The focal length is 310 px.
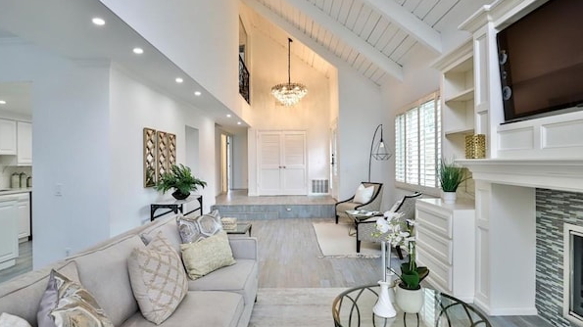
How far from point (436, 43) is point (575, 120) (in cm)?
286

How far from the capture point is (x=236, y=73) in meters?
6.87

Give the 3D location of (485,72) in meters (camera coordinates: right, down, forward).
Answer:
(1.69, -0.79, 2.71)

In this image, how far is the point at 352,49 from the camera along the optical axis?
21.5 ft

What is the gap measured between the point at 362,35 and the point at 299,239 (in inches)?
155

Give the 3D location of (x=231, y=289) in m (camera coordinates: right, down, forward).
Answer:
(-0.42, 0.88, 2.13)

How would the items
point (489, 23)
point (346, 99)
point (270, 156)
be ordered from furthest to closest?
point (270, 156)
point (346, 99)
point (489, 23)

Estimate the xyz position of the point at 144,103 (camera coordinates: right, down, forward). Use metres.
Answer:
(-2.03, -0.83, 4.18)

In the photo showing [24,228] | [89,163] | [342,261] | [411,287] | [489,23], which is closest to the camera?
[411,287]

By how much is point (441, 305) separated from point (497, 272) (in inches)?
40.1

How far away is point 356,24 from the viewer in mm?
5614

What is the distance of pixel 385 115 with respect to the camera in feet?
23.2

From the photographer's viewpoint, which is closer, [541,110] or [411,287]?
[411,287]

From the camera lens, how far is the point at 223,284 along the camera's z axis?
218cm

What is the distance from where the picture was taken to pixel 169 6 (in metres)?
3.24

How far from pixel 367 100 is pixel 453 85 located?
12.3 ft

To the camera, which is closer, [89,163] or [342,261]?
[89,163]

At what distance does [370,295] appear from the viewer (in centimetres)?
215

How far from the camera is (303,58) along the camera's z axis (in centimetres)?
899

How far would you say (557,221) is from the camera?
249 cm

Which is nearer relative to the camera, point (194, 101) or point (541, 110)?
point (541, 110)

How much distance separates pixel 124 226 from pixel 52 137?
127 centimetres

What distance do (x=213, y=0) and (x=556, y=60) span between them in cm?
457
